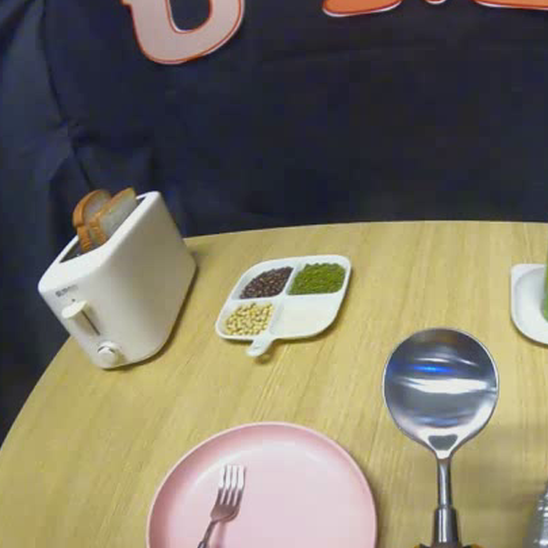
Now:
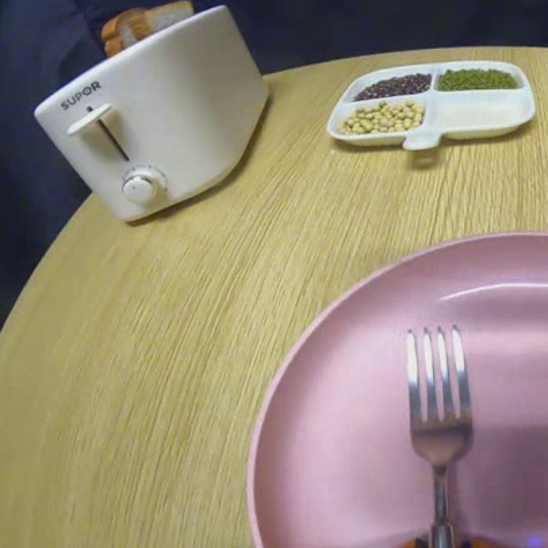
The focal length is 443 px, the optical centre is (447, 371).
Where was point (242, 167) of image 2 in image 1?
[170, 342]
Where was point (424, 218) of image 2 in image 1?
[253, 399]
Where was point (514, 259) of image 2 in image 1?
[272, 434]
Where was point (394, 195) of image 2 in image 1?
[243, 381]
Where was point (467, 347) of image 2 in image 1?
[247, 477]
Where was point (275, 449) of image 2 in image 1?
[159, 515]
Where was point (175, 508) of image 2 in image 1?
[117, 540]
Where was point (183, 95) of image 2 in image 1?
[128, 302]
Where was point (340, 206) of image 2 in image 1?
[214, 385]
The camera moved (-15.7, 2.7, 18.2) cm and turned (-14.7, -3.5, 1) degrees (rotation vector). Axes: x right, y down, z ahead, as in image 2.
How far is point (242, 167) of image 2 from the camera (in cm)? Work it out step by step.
Match in image 1: (170, 342)
Lens distortion: too large to triangulate
Estimated depth ≈ 29.6 cm
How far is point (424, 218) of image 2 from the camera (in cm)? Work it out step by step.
Match in image 1: (253, 399)
Lens distortion: too large to triangulate
Estimated depth ≈ 23.7 cm
